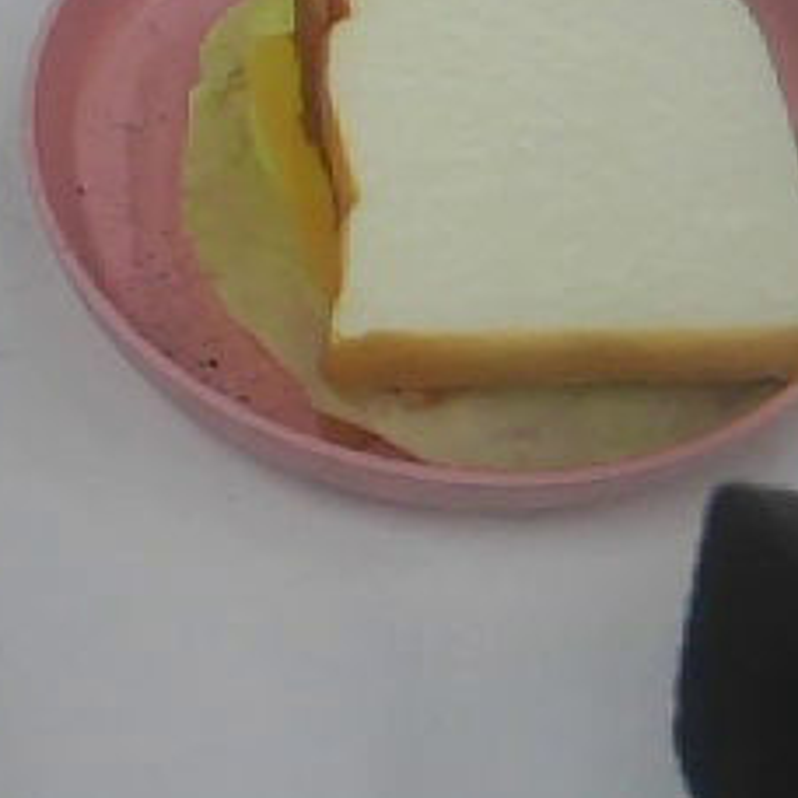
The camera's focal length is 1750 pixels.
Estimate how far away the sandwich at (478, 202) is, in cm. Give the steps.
True size ≈ 13.3 cm
Edge pixels: (226, 301), (777, 87)
Size in the image = √((777 - 226)² + (301 - 87)²) = 591 px
Depth = focal length × true size / size in the image = 1750 × 13.3 / 591 = 39.4 cm
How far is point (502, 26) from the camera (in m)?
0.411
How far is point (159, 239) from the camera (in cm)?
43.1
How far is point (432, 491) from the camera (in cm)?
36.6
